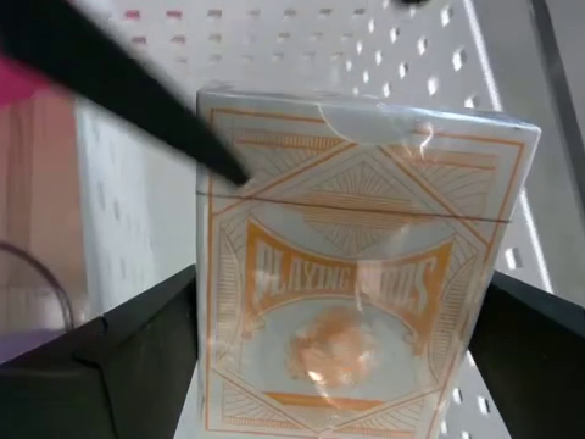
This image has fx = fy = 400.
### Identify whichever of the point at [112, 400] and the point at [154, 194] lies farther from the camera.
The point at [154, 194]

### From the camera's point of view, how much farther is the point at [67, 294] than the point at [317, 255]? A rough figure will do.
5 in

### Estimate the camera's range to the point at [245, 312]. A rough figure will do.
4 in

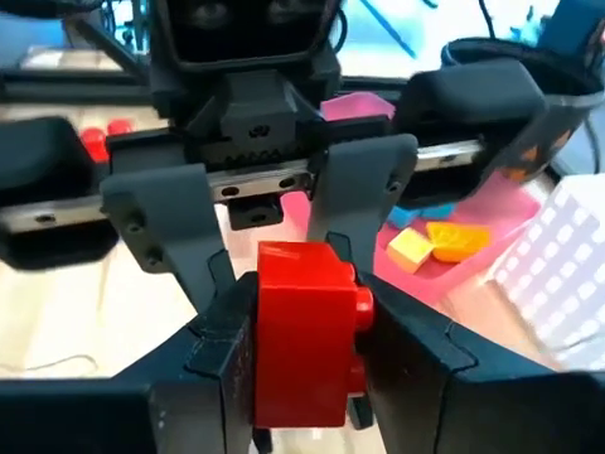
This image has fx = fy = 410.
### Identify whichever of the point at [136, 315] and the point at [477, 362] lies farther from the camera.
The point at [136, 315]

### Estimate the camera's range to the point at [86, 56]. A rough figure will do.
24 in

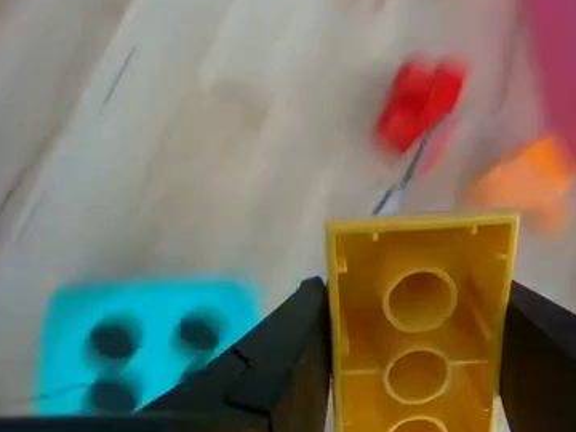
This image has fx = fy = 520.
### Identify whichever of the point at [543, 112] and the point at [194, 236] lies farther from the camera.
The point at [543, 112]

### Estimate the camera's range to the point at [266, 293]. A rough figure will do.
11 in

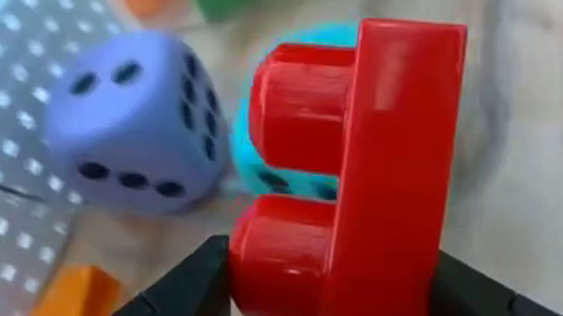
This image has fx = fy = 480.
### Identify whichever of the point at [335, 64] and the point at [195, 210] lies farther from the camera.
The point at [195, 210]

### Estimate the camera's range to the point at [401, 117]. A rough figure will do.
3 in

